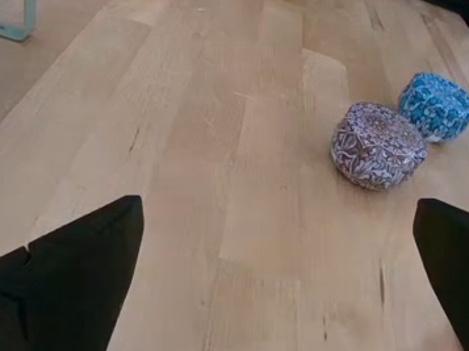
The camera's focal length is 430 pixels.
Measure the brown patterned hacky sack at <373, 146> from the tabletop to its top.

It stands 0.041 metres high.

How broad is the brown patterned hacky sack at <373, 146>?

Something like 0.061 metres.

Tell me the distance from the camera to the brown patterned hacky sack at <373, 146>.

Somewhere near 0.290 metres.

